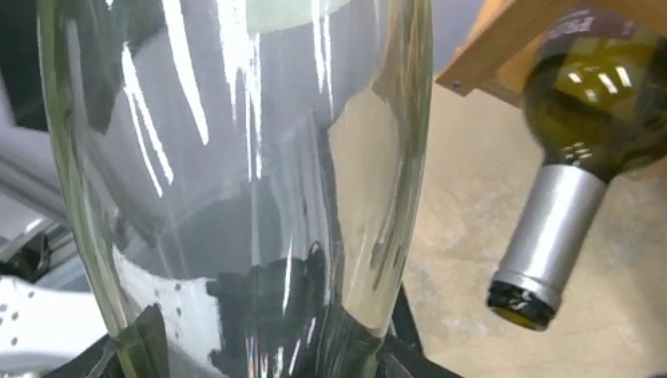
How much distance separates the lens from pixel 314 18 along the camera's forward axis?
10.1 centimetres

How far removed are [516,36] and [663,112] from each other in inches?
2.71

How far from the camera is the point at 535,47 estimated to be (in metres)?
0.297

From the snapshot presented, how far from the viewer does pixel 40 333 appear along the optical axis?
386mm

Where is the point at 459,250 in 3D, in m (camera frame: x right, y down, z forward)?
(0.095, 0.048, 0.467)

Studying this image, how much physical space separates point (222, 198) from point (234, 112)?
0.049 feet

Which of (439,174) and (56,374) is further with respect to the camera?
(439,174)

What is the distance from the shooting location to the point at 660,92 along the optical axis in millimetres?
263

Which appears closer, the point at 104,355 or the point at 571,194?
the point at 104,355

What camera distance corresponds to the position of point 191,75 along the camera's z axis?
3.83 inches

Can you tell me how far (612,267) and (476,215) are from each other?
10.4cm

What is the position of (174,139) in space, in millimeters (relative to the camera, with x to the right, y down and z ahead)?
(-28, -9, 98)

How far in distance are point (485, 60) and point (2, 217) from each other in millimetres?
818

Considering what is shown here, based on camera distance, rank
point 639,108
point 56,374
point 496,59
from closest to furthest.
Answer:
point 56,374 < point 639,108 < point 496,59

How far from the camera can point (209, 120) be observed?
0.321ft

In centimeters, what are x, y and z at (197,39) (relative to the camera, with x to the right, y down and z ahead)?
(-2.3, -2.6, 9.7)

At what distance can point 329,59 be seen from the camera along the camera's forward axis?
0.339 feet

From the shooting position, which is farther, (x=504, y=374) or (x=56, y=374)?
(x=504, y=374)

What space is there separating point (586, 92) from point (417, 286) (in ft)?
0.775

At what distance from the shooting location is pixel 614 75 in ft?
0.876

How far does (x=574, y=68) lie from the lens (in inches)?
10.82

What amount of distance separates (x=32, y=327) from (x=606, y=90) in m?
0.380

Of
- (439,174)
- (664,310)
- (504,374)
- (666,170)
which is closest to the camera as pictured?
(666,170)
